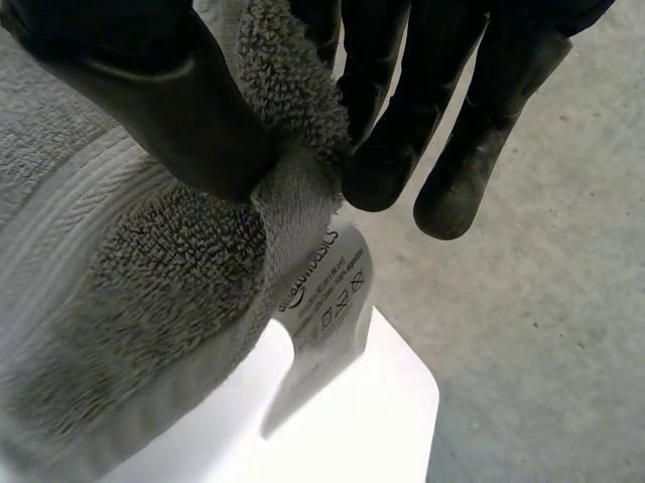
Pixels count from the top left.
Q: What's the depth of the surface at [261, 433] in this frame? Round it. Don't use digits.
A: Forty-six centimetres.
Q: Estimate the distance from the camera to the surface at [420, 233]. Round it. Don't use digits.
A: Seventy-one centimetres.
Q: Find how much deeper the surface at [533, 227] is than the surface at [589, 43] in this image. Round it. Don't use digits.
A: Nine centimetres.
